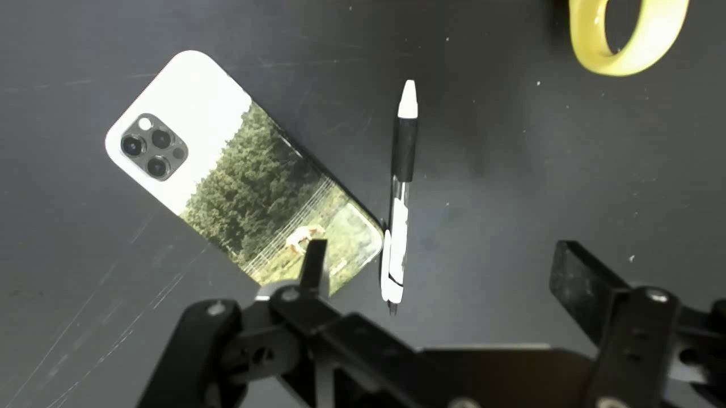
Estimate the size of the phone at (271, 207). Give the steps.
Real size ≈ 15.1 cm
Opposite edges: (142, 92), (351, 279)
Apparent size = sqrt((351 - 142)^2 + (279 - 92)^2) = 280 px
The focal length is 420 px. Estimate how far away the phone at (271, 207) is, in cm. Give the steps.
Depth = focal length * real size / apparent size = 420 * 15.1 / 280 = 22.6 cm
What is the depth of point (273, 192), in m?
0.23
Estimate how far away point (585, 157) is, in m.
0.24
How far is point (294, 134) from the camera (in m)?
0.23
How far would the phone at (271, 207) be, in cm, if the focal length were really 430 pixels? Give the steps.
Depth = focal length * real size / apparent size = 430 * 15.1 / 280 = 23.2 cm
